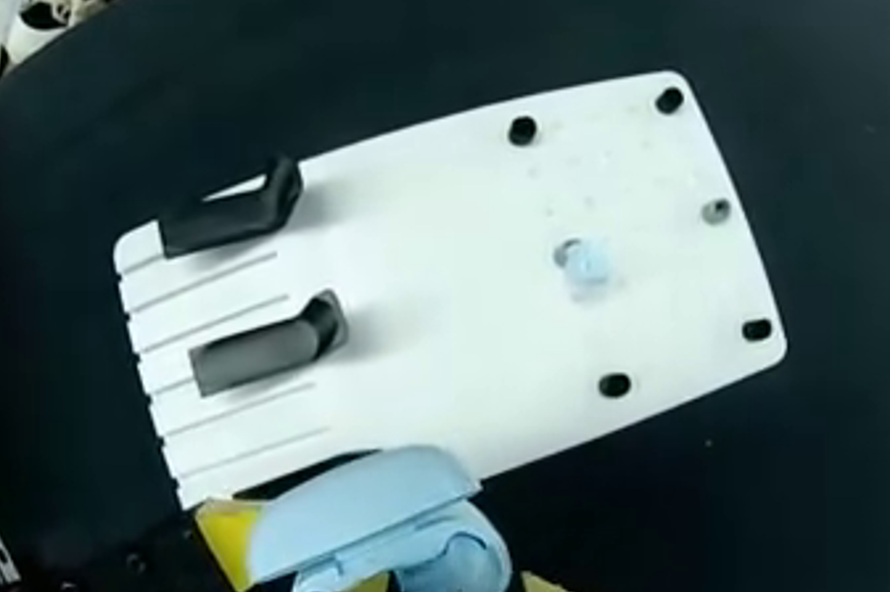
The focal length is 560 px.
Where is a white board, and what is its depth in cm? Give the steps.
Pixel: (431, 225)
Endpoints: (393, 132), (497, 471)
Span in pixels = sqrt((497 - 393)^2 + (471 - 132)^2) = 355 px
Real span ≈ 15.9 cm
Depth = focal length * real span / span in pixels = 560 * 15.9 / 355 = 25.1 cm
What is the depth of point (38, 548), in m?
0.23
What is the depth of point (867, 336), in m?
0.26
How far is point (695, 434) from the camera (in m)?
0.25
